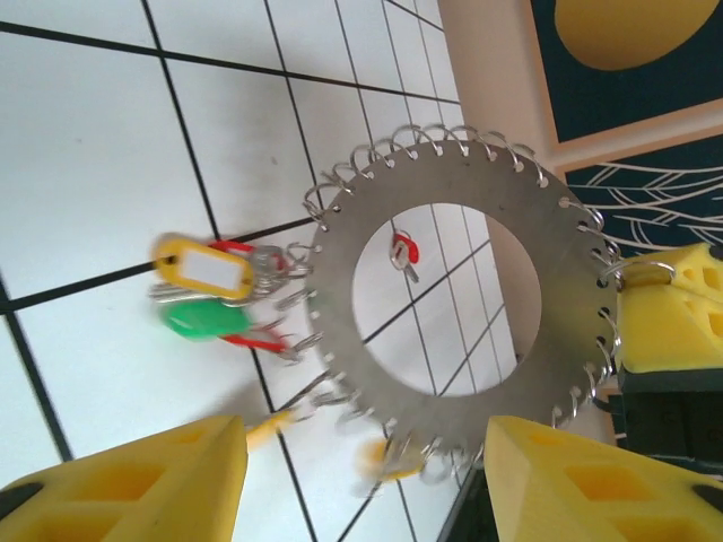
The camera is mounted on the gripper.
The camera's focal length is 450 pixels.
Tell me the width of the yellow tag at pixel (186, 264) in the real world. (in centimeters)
2.2 cm
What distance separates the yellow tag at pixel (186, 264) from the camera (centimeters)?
21.6 cm
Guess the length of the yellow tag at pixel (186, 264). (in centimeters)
5.2 cm
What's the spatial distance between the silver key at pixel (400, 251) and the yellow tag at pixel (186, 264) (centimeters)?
22.3 cm
